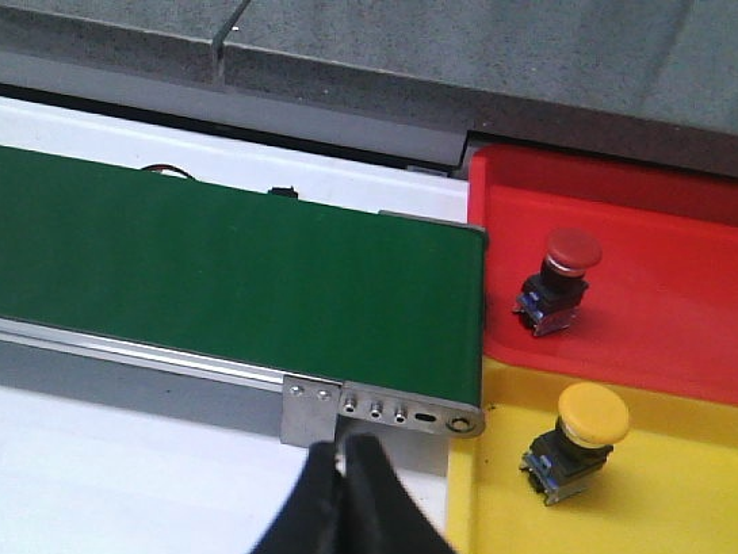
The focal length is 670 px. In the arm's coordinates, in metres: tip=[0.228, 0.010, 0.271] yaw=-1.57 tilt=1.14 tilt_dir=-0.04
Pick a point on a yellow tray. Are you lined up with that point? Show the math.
Yellow tray: at (668, 543)
Where the gripper would land if it went straight down: below the image
Offset right in the image ≈ 0.200 m
Offset up in the image ≈ 0.117 m
Image right, in the arm's axes = (cos(yaw), sin(yaw)) = (cos(-1.57), sin(-1.57)) = (0.001, -1.000)
Image up, in the arm's axes = (-sin(yaw), cos(yaw)) = (1.000, 0.001)
Move = offset right × image right + offset up × image up = 0.200 × (0.001, -1.000) + 0.117 × (1.000, 0.001) = (0.117, -0.200) m
Target = tip + move = (0.228, 0.010) + (0.117, -0.200) = (0.345, -0.190) m
Distance to move = √(0.117² + (-0.200)²) = 0.232 m
Lined up (within 0.02 m)? 0.232 ≥ 0.02, so no
